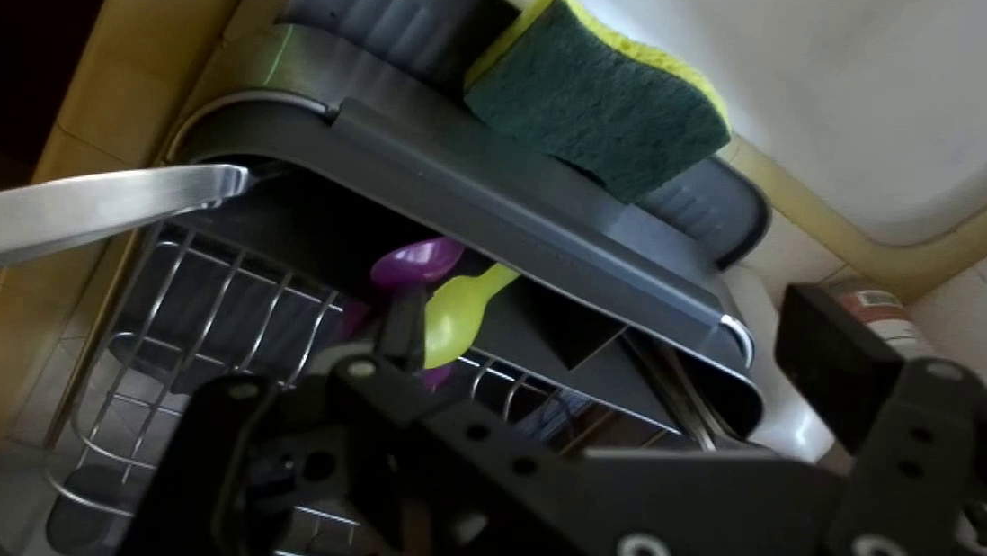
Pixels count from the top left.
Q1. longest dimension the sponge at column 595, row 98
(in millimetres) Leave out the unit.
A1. 116

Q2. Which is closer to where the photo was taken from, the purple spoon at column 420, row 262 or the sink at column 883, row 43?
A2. purple spoon

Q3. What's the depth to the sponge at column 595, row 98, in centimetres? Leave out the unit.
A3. 31.1

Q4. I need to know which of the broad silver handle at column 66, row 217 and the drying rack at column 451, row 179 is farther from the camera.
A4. drying rack

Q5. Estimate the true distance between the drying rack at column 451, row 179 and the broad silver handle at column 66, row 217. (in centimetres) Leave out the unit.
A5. 13.8

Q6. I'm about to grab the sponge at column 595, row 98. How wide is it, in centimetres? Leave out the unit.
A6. 6.9

